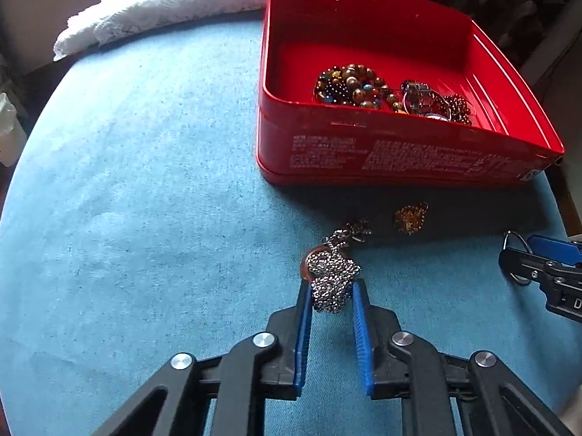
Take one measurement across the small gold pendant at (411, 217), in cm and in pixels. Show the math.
Real size ≈ 1.9 cm
Edge pixels: (409, 205), (415, 233)
Apparent size = √((415 − 409)² + (233 − 205)²) = 29 px
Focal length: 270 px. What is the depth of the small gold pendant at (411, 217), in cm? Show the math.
Depth = focal length × real size / apparent size = 270 × 1.9 / 29 = 17.7 cm
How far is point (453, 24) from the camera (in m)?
0.25
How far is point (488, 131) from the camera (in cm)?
13.4
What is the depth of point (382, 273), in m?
0.16
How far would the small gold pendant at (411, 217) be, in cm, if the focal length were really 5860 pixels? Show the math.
Depth = focal length × real size / apparent size = 5860 × 1.9 / 29 = 383.9 cm
